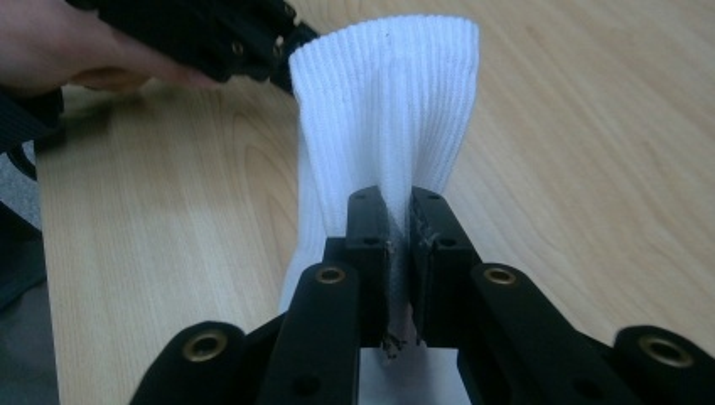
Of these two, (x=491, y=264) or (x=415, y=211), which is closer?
(x=491, y=264)

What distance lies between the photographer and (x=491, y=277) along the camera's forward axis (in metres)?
0.073

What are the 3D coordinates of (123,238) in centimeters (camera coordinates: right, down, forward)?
(-13.0, 2.0, 20.3)

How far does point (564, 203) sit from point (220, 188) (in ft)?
0.659

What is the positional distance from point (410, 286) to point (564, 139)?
0.190 meters

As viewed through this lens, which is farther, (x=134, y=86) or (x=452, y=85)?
(x=134, y=86)

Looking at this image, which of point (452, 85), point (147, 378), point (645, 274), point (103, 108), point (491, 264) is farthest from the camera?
point (103, 108)

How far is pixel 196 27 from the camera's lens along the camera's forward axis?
0.500 feet

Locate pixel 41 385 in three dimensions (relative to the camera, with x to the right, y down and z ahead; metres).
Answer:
(-0.162, 0.094, 0.188)

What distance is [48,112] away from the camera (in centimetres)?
20.0

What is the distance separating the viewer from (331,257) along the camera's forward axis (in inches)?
3.19

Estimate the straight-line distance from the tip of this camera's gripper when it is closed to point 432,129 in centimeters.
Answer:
3.3

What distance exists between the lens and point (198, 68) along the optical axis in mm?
166

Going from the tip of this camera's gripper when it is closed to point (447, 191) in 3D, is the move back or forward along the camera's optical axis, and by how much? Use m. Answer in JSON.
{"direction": "forward", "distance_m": 0.103}

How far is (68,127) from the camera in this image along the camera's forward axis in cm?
23.6

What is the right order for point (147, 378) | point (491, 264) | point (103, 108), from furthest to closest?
point (103, 108)
point (491, 264)
point (147, 378)

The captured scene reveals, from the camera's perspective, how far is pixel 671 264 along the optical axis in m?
0.196

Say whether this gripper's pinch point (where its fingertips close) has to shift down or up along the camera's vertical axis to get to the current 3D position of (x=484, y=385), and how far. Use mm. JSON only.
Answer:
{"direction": "down", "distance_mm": 26}

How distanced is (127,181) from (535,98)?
0.867 feet

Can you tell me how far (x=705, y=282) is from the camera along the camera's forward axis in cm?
19.1

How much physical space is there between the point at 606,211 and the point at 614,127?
6.3 cm

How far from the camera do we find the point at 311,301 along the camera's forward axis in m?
0.064

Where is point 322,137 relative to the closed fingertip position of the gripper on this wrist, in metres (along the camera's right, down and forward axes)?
(-0.021, -0.029, 0.015)

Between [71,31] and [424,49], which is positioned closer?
[424,49]

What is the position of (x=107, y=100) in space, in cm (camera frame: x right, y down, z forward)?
(-16.8, -6.8, 24.5)

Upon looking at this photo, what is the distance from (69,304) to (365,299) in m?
0.188

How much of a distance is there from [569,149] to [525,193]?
0.149 feet
